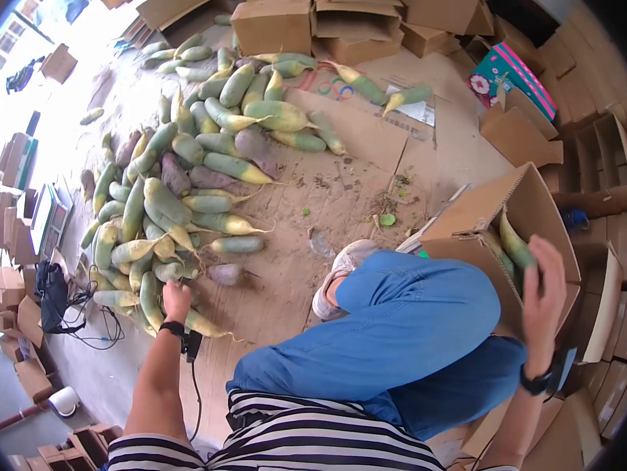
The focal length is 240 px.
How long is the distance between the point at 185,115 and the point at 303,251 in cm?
57.3

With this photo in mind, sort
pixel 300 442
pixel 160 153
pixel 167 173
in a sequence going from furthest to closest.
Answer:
pixel 160 153 → pixel 167 173 → pixel 300 442

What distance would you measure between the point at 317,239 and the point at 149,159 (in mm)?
546

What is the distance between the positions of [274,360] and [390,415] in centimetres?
20.6

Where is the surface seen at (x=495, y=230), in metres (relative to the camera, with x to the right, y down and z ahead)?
(0.472, -0.016, 0.492)

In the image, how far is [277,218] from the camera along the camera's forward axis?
2.290ft

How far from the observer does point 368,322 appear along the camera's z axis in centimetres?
29.4

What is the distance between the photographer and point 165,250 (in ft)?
1.92

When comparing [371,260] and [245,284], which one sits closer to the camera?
[371,260]

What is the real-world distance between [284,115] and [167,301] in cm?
55.8

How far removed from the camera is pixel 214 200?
2.053 feet

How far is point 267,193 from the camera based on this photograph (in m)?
0.71

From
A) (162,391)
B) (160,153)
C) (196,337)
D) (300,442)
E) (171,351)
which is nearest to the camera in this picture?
(300,442)

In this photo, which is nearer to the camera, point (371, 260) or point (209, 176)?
point (371, 260)

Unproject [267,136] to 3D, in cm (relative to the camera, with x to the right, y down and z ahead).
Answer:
(-14.1, -31.3, 70.8)

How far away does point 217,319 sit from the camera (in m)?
0.67

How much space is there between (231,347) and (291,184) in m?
0.54

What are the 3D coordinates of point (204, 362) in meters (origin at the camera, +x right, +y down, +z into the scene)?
(-0.359, 0.425, 0.665)

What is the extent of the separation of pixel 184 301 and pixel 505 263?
76.8 cm

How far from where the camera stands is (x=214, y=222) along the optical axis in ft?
2.15

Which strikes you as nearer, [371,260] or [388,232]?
[371,260]

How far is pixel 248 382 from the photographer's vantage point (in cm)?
34.9

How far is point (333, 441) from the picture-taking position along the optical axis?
187 mm
